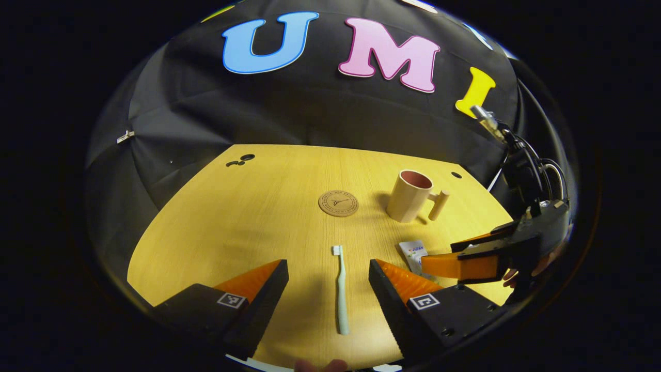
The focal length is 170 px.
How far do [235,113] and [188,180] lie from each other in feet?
1.31

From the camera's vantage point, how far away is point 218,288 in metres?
0.07

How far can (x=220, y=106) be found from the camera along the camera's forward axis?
18.04 inches

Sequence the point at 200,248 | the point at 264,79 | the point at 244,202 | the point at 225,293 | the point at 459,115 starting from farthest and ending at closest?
1. the point at 459,115
2. the point at 264,79
3. the point at 244,202
4. the point at 200,248
5. the point at 225,293

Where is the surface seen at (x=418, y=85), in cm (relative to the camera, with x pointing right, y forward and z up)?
(30.7, 40.4, 41.2)

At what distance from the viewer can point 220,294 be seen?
0.206 ft

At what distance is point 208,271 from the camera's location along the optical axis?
0.19 metres

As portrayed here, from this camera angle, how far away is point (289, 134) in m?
0.61

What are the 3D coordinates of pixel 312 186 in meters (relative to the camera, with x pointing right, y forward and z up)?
(-0.045, 0.432, 0.008)

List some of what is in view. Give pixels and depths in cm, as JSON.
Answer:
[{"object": "toothpaste", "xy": [415, 253], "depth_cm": 23.6}, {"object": "wooden desktop", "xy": [248, 217], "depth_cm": 31.4}, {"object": "pale green toothbrush", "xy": [341, 289], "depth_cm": 19.9}]

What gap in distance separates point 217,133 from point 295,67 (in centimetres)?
44.9

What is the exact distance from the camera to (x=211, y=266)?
0.20 meters

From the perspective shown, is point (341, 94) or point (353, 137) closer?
point (341, 94)

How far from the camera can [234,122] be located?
535mm

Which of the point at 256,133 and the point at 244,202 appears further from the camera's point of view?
the point at 256,133

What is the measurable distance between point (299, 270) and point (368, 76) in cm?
60.8

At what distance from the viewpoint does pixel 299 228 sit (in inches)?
12.07

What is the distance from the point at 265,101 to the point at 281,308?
0.65 m
